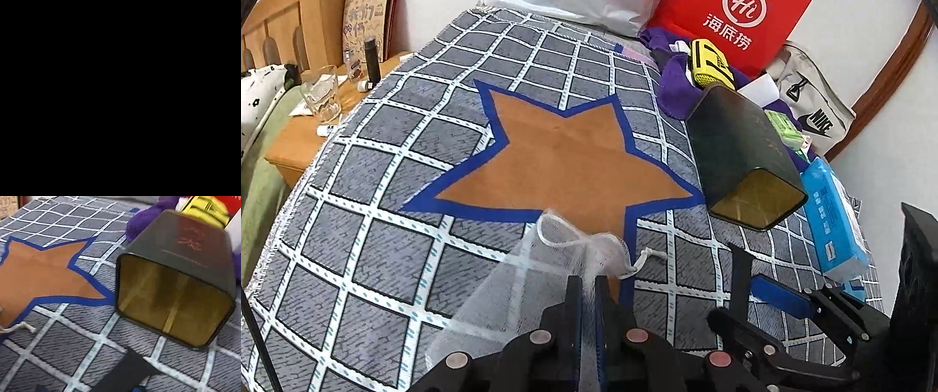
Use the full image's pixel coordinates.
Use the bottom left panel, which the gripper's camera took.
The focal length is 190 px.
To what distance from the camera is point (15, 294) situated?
0.550ft

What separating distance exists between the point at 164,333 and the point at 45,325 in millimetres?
95

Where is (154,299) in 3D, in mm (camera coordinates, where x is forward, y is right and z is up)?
(132, 23, -3)

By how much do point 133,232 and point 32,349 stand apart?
0.176 metres

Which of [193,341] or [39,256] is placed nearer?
[193,341]

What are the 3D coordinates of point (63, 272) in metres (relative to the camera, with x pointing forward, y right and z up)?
(0.191, -0.057, 0.023)

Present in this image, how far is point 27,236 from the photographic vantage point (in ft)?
0.833

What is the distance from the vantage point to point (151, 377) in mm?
122

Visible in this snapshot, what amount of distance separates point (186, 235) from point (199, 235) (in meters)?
0.015

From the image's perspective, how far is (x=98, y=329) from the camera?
0.147 metres

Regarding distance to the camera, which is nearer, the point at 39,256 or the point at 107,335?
the point at 107,335

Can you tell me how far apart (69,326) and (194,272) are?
99 mm

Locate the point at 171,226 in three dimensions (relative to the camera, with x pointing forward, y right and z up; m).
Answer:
(0.156, 0.044, 0.060)

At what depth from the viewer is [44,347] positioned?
0.131m

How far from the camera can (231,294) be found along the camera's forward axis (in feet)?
0.337

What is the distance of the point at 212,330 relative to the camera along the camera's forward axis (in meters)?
0.123

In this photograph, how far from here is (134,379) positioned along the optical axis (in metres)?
0.120

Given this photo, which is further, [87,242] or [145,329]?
[87,242]

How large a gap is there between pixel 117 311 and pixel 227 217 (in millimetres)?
256

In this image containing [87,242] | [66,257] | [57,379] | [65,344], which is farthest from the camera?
[87,242]

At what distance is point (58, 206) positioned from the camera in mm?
338

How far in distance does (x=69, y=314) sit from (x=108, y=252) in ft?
0.305

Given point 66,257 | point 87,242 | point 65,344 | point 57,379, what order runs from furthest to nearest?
point 87,242, point 66,257, point 65,344, point 57,379
